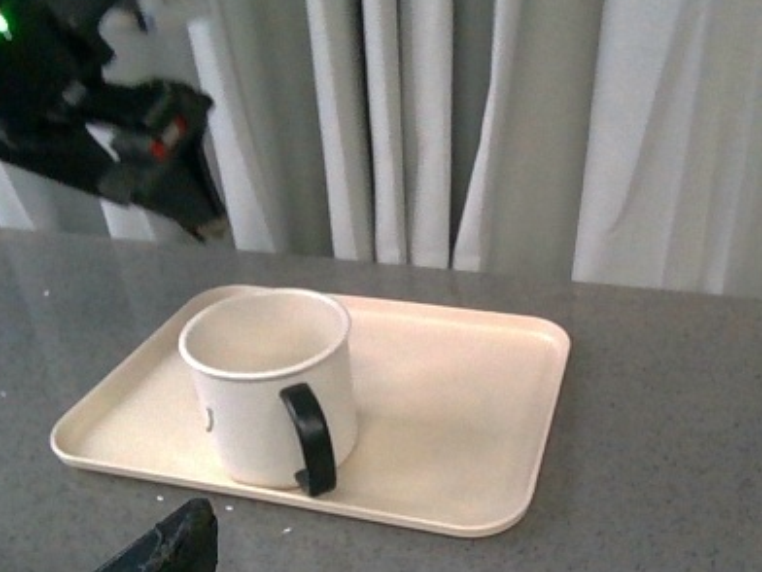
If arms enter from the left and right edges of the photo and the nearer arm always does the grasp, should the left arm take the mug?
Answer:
yes
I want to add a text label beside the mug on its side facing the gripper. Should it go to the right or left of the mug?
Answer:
right
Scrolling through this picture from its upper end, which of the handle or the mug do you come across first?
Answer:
the mug
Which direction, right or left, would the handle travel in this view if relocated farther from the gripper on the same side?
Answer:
left
